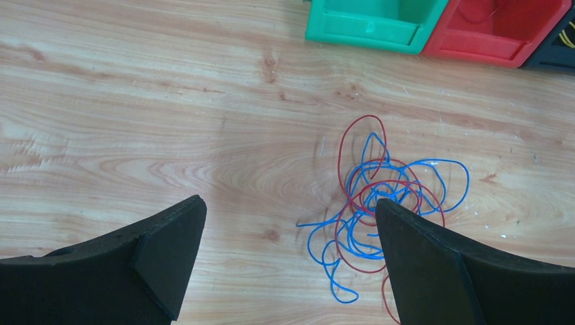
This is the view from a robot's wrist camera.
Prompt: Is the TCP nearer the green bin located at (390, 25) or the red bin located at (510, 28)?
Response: the green bin

